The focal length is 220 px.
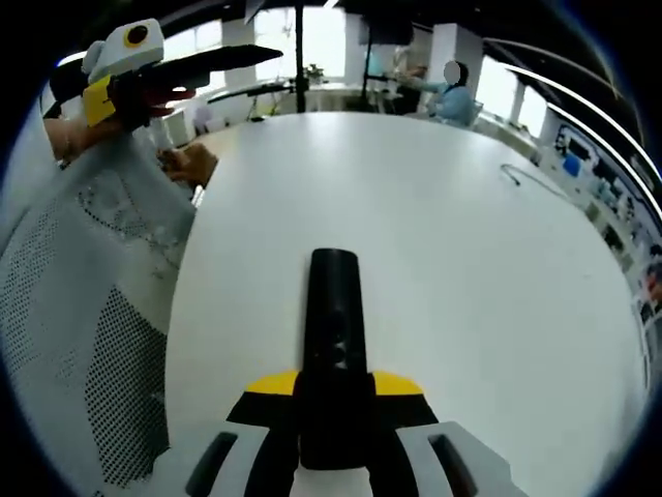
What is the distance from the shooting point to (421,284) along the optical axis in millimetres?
171

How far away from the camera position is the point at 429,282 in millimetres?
173

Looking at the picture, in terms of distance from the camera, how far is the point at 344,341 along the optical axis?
118 millimetres

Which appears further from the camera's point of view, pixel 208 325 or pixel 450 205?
pixel 450 205

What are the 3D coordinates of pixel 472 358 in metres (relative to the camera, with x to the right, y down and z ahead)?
(0.104, 0.069, 0.129)

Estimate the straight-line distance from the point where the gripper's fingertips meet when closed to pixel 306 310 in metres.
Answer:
0.041

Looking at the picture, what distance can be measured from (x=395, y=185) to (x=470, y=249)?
12.9 cm

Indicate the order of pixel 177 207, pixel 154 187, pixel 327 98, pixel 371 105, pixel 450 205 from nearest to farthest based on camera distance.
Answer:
pixel 154 187
pixel 177 207
pixel 450 205
pixel 371 105
pixel 327 98

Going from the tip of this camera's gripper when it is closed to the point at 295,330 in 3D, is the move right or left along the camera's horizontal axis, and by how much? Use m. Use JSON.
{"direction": "left", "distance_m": 0.037}

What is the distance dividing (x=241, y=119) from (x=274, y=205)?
4.053m

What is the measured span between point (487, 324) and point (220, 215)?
0.288 metres

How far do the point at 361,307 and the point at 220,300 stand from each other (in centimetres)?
10.8

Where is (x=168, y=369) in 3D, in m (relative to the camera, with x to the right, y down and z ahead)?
(-0.121, 0.075, 0.114)

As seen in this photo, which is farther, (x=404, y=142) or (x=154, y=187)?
(x=404, y=142)

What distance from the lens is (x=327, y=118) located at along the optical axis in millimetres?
512

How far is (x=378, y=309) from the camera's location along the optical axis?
0.157 metres

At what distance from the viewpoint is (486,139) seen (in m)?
0.649

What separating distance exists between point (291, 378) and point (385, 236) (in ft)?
0.511

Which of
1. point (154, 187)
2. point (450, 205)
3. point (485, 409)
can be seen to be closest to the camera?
point (485, 409)

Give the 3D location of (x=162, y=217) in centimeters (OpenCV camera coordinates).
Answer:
(-18.4, -5.3, 18.2)

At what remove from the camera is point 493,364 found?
4.86 inches

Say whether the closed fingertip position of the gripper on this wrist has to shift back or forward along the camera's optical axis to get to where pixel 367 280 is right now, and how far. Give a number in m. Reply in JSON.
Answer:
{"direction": "forward", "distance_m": 0.045}

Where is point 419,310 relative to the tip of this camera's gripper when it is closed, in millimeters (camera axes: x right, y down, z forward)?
(55, -22, 29)

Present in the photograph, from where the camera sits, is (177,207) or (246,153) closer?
(177,207)

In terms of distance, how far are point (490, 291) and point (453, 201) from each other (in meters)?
0.146

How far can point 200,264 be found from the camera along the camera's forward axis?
177 mm

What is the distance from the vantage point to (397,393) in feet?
0.259
